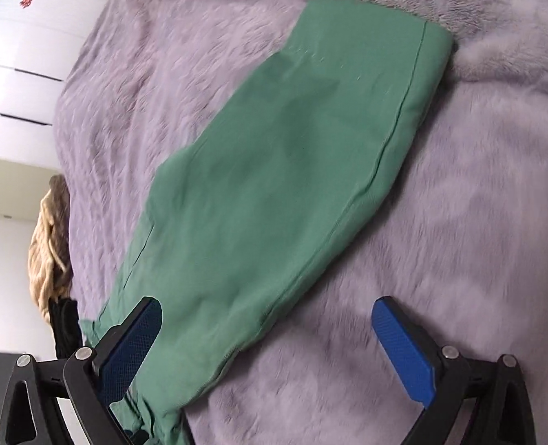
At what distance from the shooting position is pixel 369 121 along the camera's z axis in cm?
11.1

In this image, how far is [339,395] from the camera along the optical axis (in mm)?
100

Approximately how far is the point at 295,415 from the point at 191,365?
97 mm

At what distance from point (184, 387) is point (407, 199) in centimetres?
21.1

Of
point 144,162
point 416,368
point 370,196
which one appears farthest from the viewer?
point 144,162

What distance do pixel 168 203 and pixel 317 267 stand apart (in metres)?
0.144

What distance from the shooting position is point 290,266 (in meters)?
0.129

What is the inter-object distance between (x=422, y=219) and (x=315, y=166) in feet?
0.202

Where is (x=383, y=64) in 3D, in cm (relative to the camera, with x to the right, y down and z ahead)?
(5.7, -8.2, 10.3)

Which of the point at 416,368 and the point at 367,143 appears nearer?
the point at 416,368

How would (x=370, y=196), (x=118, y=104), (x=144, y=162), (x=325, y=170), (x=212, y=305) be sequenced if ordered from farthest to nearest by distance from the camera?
(x=118, y=104)
(x=144, y=162)
(x=212, y=305)
(x=325, y=170)
(x=370, y=196)

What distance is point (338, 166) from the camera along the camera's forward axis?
121 mm

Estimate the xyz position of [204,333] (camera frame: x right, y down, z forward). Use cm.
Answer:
(-5.0, 8.1, 16.6)

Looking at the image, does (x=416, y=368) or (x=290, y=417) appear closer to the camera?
(x=416, y=368)

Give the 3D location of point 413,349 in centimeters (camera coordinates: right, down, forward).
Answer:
(4.6, 4.2, 6.6)

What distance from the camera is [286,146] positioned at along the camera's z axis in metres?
0.142

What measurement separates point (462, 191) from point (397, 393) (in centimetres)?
9.1

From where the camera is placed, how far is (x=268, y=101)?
0.154m

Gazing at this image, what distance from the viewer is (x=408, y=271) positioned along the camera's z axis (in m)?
0.095

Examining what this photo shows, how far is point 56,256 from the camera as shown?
589 millimetres

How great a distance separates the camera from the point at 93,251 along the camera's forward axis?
0.439 metres

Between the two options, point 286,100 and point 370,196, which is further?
point 286,100

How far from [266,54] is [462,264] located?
7.77 inches
